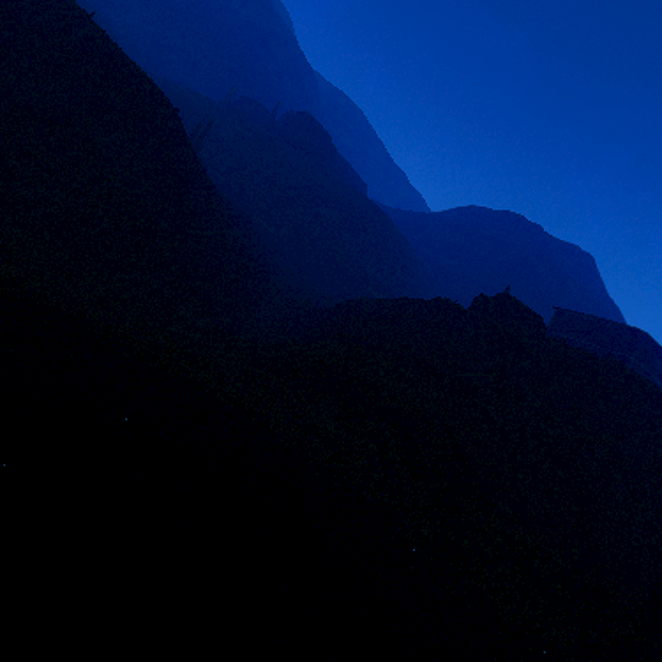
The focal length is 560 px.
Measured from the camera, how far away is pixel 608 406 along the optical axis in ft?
80.2

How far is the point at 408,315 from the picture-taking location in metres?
30.2

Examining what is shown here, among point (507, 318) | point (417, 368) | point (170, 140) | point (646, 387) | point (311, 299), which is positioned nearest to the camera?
point (417, 368)

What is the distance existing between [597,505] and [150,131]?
25.3 metres

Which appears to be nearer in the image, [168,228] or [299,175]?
[168,228]

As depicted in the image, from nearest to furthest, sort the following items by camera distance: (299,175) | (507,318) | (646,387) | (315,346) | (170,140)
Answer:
(315,346), (646,387), (170,140), (507,318), (299,175)

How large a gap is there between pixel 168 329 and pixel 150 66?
230ft

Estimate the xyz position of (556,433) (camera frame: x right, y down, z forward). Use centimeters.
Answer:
(918, 408, 2263)

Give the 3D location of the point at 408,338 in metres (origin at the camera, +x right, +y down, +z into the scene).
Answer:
(3.84, 0.26, 27.43)

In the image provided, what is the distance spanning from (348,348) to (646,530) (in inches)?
521

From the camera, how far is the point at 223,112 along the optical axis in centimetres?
6307

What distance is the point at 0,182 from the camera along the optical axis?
21.5 m

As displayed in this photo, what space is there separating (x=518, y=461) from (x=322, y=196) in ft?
150

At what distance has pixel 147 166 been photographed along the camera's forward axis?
86.9ft

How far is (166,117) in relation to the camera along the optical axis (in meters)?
29.1

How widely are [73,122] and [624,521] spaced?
2714cm

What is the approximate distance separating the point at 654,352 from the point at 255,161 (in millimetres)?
42335

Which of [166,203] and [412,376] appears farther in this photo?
[166,203]

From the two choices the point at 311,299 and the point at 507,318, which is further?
the point at 311,299

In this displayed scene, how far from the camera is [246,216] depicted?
4629 centimetres

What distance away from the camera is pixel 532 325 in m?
31.7

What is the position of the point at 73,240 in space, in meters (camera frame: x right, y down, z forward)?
(-9.80, -3.56, 22.36)

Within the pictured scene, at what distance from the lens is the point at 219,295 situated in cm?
2885
